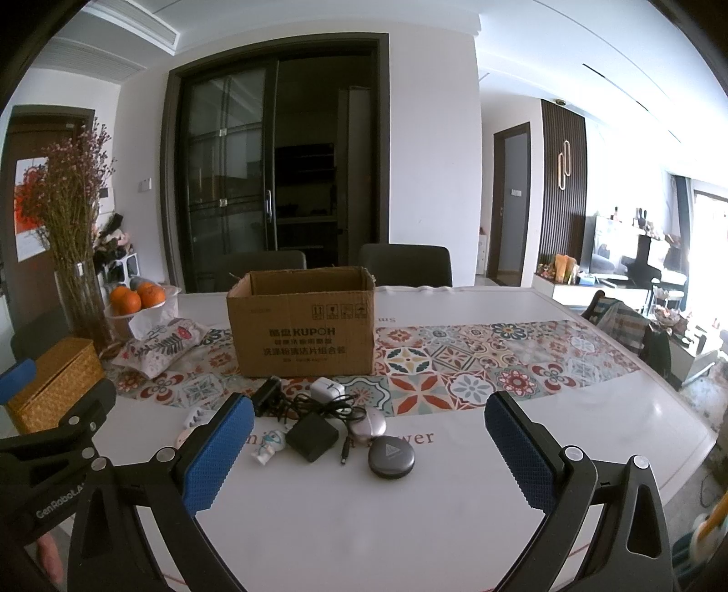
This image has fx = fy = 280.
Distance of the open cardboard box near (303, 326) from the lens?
15.9 inches
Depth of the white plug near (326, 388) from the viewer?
14.3 inches
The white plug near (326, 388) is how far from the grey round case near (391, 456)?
5.1 inches
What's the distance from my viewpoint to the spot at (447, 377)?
18.0 inches
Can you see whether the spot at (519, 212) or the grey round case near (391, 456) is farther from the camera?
the spot at (519, 212)
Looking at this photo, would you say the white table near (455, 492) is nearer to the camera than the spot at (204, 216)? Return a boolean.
true
